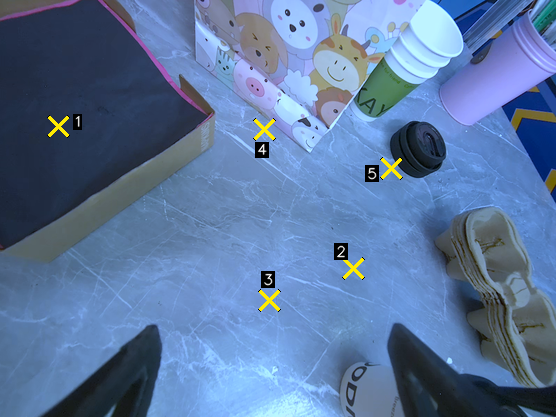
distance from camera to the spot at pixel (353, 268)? It's roughly 31.7 cm from the lens.
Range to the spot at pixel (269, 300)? Its depth is about 27.0 cm.
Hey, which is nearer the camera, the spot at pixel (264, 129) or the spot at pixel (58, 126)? The closer one is the spot at pixel (58, 126).
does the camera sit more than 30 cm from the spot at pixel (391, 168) yes
